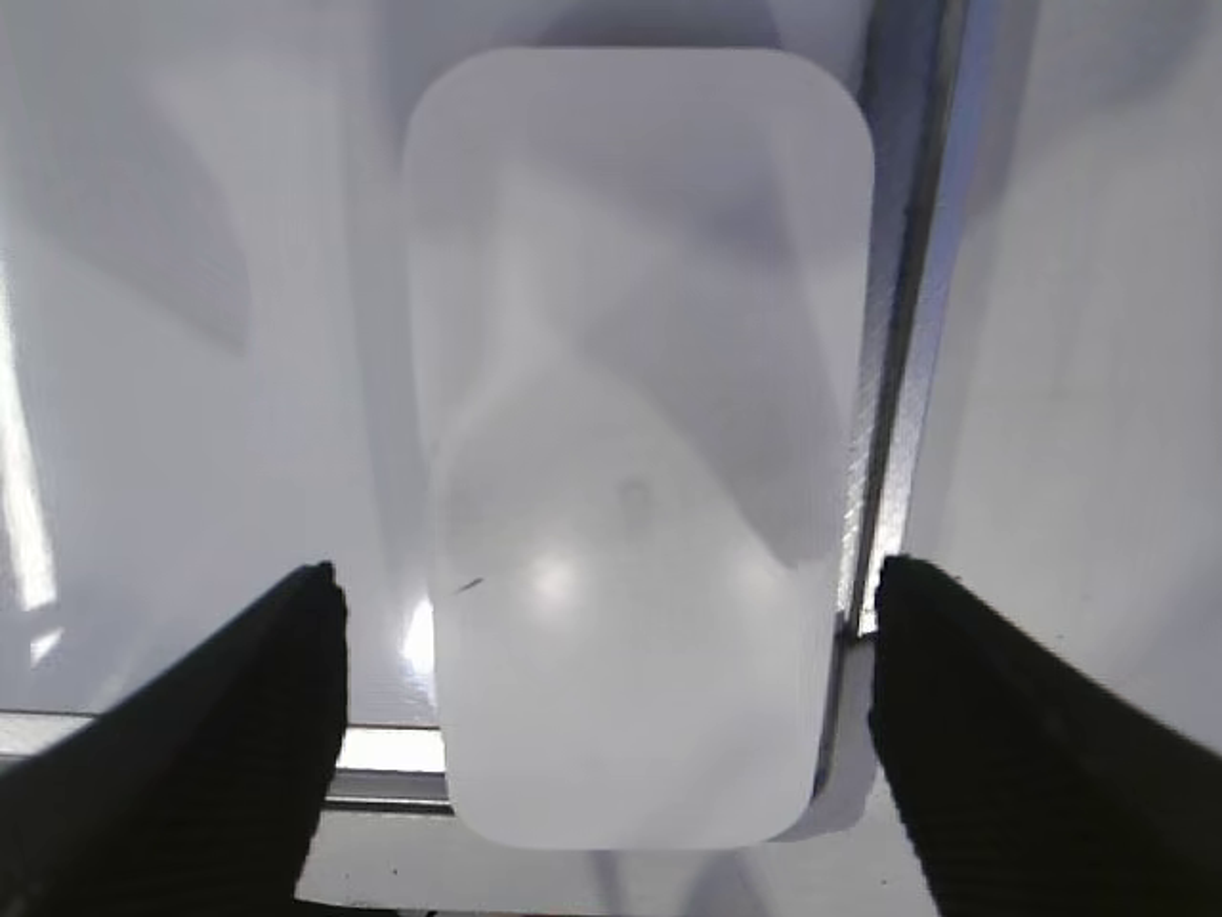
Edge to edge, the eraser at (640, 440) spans 6cm.
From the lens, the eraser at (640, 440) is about 13cm away.
